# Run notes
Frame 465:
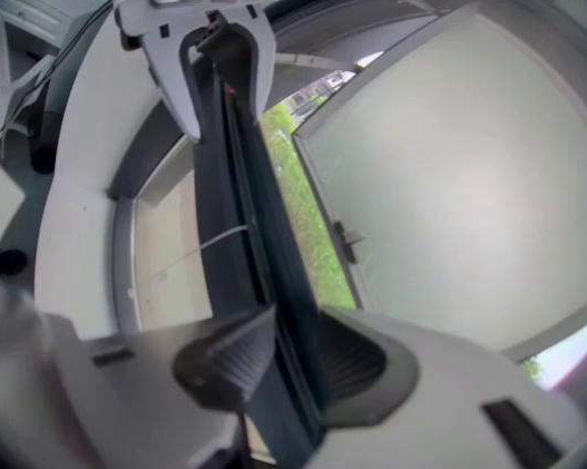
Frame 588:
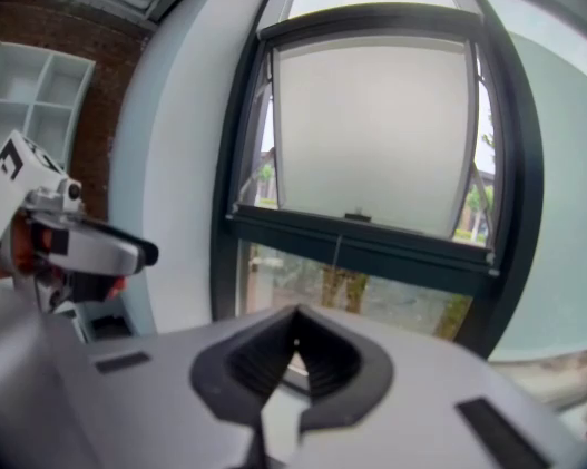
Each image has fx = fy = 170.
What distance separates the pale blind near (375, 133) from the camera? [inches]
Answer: 21.1 inches
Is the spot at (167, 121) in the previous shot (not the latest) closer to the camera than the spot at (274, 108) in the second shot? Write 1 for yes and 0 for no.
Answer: 1
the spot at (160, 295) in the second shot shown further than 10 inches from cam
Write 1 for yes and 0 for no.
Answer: 1
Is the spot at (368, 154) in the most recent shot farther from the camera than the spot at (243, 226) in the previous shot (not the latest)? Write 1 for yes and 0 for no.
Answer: 1
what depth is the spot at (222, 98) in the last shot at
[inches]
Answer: 19.0 inches
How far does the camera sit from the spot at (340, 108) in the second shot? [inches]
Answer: 21.7 inches
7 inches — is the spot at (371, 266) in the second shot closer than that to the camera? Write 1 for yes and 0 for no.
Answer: 0
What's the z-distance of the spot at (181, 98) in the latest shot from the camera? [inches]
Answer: 14.2 inches
